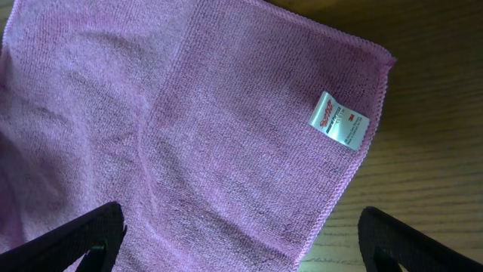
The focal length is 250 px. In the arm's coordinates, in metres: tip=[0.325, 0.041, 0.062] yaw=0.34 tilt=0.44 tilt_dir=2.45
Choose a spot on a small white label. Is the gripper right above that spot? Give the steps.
Small white label: at (336, 120)
Spot straight below the gripper: (264, 181)
Error right in the picture ≈ 0.044 m
Error up in the picture ≈ 0.041 m
Picture right, in the arm's axes = (cos(yaw), sin(yaw)) = (cos(0.34), sin(0.34)) = (0.943, 0.333)
Picture up, in the arm's axes = (-sin(yaw), cos(yaw)) = (-0.333, 0.943)
Move = error right · picture right + error up · picture up = 0.044 · (0.943, 0.333) + 0.041 · (-0.333, 0.943) = (0.028, 0.053) m
Goal = tip + move = (0.325, 0.041) + (0.028, 0.053) = (0.353, 0.094) m
Distance to move = √(0.028² + 0.053²) = 0.060 m
Lined up (within 0.02 m)? 0.060 ≥ 0.02, so no
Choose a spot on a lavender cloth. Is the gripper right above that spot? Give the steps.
Lavender cloth: at (161, 91)
Spot straight below the gripper: (264, 181)
Error right in the picture ≈ -0.076 m
Error up in the picture ≈ 0.062 m
Picture right, in the arm's axes = (cos(yaw), sin(yaw)) = (cos(0.34), sin(0.34)) = (0.943, 0.333)
Picture up, in the arm's axes = (-sin(yaw), cos(yaw)) = (-0.333, 0.943)
Move = error right · picture right + error up · picture up = -0.076 · (0.943, 0.333) + 0.062 · (-0.333, 0.943) = (-0.092, 0.033) m
Goal = tip + move = (0.325, 0.041) + (-0.092, 0.033) = (0.233, 0.074) m
Distance to move = √((-0.092)² + 0.033²) = 0.098 m
Lined up (within 0.02 m)? 0.098 ≥ 0.02, so no
